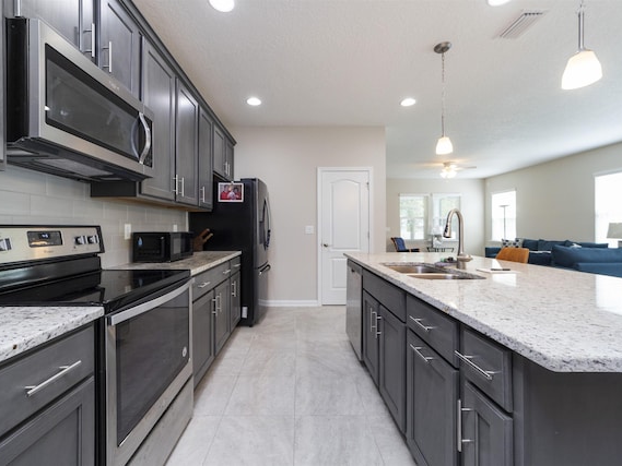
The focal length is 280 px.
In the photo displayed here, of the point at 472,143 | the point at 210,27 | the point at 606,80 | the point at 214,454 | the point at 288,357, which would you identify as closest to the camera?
the point at 214,454

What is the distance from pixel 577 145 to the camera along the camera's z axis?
548 cm

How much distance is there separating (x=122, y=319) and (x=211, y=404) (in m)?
1.16

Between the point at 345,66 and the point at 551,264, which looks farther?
the point at 551,264

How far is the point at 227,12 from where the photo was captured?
196 centimetres

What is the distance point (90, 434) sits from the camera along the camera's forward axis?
86cm

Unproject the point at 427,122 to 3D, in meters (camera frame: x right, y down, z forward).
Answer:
(1.69, -1.61, 4.16)

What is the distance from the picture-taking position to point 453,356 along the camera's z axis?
985 millimetres

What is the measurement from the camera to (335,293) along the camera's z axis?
4.19 metres

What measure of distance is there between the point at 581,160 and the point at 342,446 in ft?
24.6

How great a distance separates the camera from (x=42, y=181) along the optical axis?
140 centimetres

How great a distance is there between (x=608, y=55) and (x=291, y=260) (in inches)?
153

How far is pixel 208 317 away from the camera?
82.5 inches

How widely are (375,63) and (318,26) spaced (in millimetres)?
722

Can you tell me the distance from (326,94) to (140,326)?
116 inches

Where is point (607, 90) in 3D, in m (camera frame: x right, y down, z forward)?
(3.30, -1.60, 3.27)

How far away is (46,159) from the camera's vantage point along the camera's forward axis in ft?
3.87

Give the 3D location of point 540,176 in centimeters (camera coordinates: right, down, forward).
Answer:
(552, -137, 700)

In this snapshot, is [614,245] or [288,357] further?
[614,245]

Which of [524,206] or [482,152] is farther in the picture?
[524,206]

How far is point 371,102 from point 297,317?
9.22ft

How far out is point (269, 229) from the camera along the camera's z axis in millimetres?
3909

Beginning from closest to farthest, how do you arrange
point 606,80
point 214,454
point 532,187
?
point 214,454 → point 606,80 → point 532,187
